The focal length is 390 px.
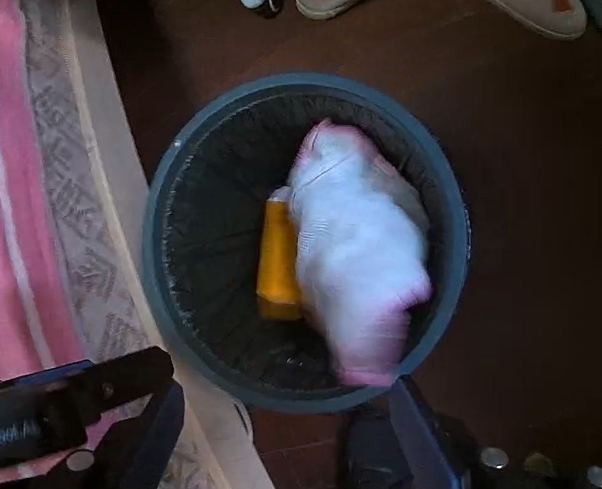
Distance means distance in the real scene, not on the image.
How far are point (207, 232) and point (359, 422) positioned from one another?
15.04 inches

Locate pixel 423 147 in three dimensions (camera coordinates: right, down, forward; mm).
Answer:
(85, -69, 253)

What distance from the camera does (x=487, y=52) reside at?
0.487m

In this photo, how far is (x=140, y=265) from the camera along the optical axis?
39.7 centimetres

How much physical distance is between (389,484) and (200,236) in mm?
451

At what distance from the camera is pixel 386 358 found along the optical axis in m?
0.262

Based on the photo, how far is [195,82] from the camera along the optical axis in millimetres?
638

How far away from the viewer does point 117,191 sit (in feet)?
1.349

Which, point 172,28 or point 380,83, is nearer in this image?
point 380,83

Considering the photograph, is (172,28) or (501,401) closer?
(501,401)

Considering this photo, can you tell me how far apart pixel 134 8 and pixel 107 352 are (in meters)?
0.761

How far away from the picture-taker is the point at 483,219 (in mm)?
504

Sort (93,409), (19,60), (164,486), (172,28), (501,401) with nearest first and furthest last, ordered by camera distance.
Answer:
(93,409) → (164,486) → (19,60) → (501,401) → (172,28)

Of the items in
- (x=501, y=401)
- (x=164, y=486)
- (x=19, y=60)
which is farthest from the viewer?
(x=501, y=401)

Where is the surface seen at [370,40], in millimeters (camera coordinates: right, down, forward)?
(111, -325, 542)

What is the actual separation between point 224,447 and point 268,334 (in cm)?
14.4

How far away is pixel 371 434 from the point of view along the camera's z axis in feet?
1.737

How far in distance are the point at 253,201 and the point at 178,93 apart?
0.346 meters

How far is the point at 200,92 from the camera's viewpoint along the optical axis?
63.5 centimetres

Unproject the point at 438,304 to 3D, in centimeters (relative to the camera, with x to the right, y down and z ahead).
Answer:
(9.7, 4.0, 25.7)

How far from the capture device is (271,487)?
421 mm

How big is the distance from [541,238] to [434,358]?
9.39 inches
